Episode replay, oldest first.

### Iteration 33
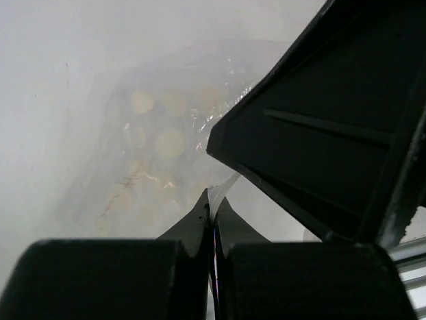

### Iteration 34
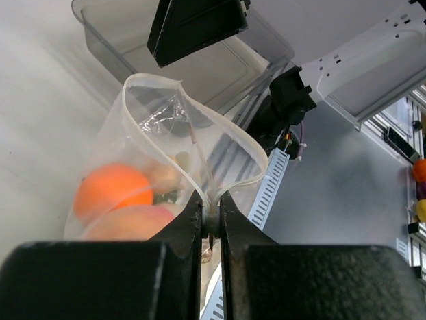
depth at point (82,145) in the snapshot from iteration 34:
0.410 m.
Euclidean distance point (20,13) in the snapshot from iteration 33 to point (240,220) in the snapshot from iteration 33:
0.443 m.
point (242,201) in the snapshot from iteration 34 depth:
0.492 m.
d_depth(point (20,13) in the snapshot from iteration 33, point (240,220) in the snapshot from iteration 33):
0.265 m.
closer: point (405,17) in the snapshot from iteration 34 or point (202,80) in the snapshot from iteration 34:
Point (405,17) in the snapshot from iteration 34.
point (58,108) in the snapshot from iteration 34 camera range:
0.421 m.
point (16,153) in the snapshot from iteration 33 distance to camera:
0.328 m.
